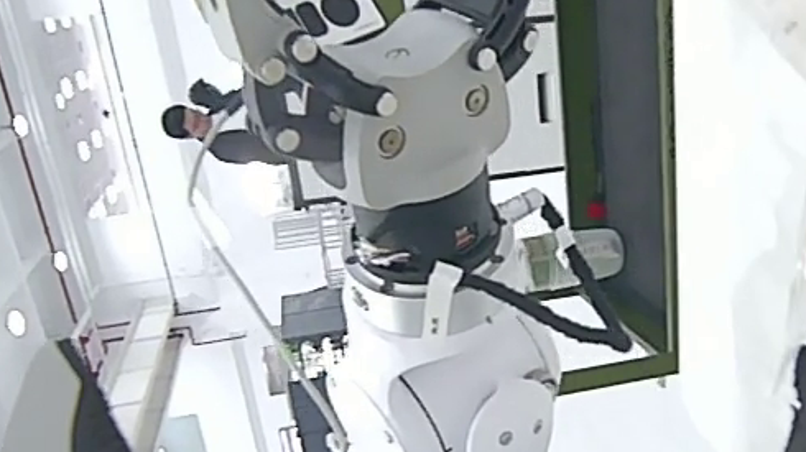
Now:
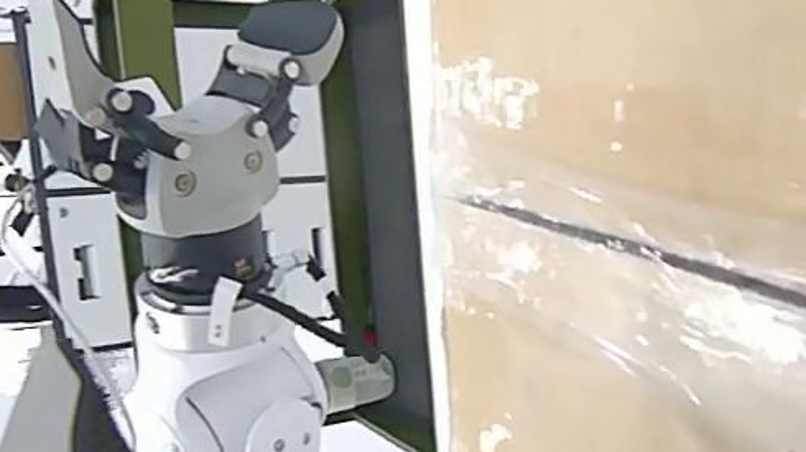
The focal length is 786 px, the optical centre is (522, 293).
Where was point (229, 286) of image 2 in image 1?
[447, 273]
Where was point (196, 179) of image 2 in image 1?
[405, 136]
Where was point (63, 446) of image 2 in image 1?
on the gripper
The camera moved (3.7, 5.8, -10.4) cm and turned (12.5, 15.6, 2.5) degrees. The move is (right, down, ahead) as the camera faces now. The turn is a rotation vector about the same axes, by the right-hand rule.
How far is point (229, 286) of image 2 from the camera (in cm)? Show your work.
In image 1: (447, 273)
Lens distortion: small
Corrected for the turn = (447, 273) rotated by (-12.5, -15.6, -2.5) degrees = (218, 461)
Parallax in y = 461 - 286 = 175 px
Pixels from centre = 461 - 293 = 168 px
Depth = (focal length * move down - pixels from centre * move ahead) / parallax = (786 * 5.8 - 168 * (-10.4)) / 175 = (4558.8 - (-1747.2)) / 175 = 6306 / 175 = 36.0 cm
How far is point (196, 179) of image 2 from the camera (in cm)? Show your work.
In image 1: (405, 136)
Lens distortion: small
Corrected for the turn = (405, 136) rotated by (-12.5, -15.6, -2.5) degrees = (171, 315)
Parallax in y = 315 - 179 = 136 px
Pixels from centre = 315 - 293 = 22 px
Depth = (focal length * move down - pixels from centre * move ahead) / parallax = (786 * 5.8 - 22 * (-10.4)) / 136 = (4558.8 - (-228.8)) / 136 = 4787.6 / 136 = 35.2 cm
